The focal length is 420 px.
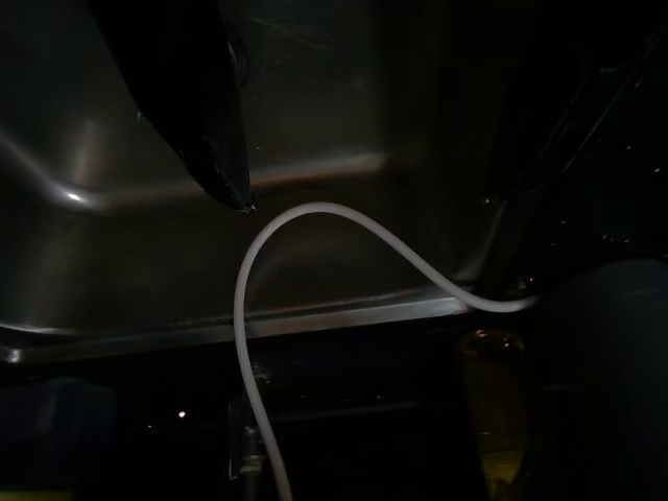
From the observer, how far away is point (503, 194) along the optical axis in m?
0.10

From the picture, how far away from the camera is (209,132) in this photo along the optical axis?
0.244 ft

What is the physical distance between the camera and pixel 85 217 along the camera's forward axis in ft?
1.42

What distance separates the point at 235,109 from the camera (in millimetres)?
88

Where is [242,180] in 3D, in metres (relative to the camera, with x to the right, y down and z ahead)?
(-0.021, -0.015, 0.097)

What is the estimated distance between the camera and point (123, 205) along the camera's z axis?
17.29 inches

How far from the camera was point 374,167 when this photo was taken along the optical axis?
40.8cm

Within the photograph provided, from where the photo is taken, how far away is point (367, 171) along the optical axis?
1.343 feet

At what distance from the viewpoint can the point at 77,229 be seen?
1.398 ft

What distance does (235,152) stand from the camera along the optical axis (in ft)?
0.29
